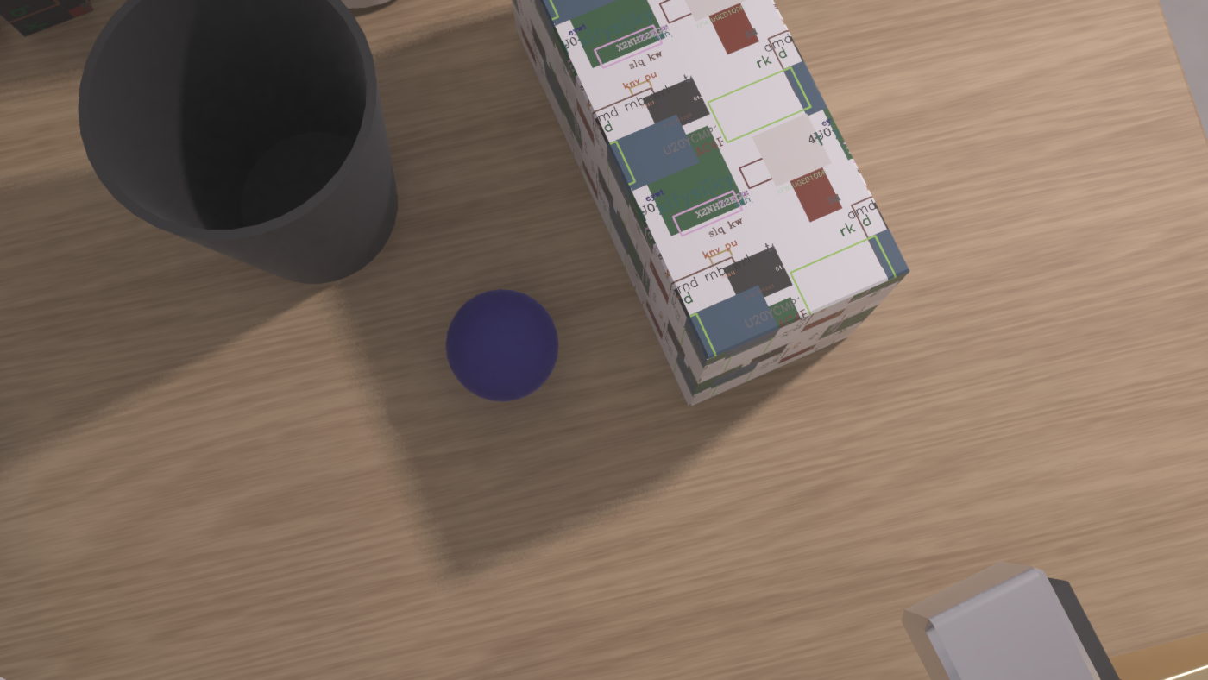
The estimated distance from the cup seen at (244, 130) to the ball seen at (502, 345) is 0.129m.
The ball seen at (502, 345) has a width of 0.039m.
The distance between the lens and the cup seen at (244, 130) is 0.447m.
